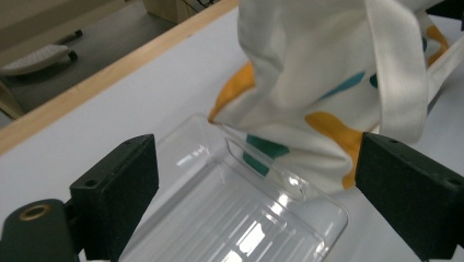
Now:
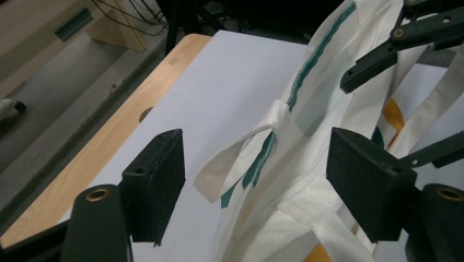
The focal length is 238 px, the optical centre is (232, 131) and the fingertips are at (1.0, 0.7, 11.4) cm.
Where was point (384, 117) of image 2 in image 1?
[427, 35]
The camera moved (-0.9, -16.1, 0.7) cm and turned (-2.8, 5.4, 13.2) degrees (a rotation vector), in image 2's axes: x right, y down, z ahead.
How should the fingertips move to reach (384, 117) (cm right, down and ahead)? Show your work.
In image 1: (427, 35)
Lens distortion: small
Without the rotation = (427, 35) rotated by (2.8, -5.4, -13.2) degrees = (370, -10)
Shift in y = -10 - 117 = -127 px
Pixels from centre = -10 - 131 = -141 px
Depth = (focal length * move down - pixels from centre * move ahead) / shift = (238 * (-16.1) - (-141) * 0.7) / (-127) = (-3831.8 - (-98.7)) / (-127) = -3733.1 / (-127) = 29.4 cm
Right of the camera ≈ 19.0 cm
Down from the camera ≈ -1.7 cm
From the fingertips = (right, down, depth) - fingertips = (19.0, -1.7, 29.4) - (1.0, 0.7, 11.4) = (18.0, -2.4, 18.0) cm
Between the fingers? no
